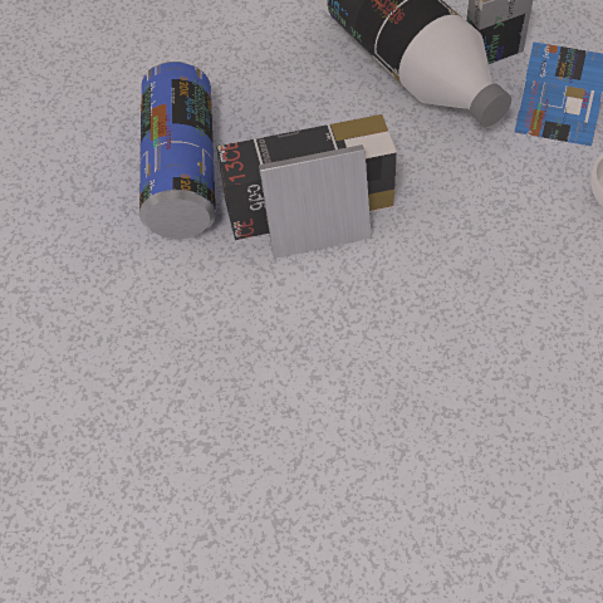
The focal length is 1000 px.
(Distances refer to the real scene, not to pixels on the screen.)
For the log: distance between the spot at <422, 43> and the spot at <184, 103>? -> 18 centimeters
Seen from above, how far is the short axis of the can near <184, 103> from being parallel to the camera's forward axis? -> 86°
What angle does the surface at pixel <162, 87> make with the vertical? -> 75°
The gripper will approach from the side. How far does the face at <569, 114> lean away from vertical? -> 53°
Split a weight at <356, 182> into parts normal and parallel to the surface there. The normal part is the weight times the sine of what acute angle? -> 16°
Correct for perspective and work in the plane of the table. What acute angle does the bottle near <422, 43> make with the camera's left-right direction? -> 56°
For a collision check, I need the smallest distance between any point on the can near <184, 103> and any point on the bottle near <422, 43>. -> 12 centimeters
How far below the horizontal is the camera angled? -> 57°
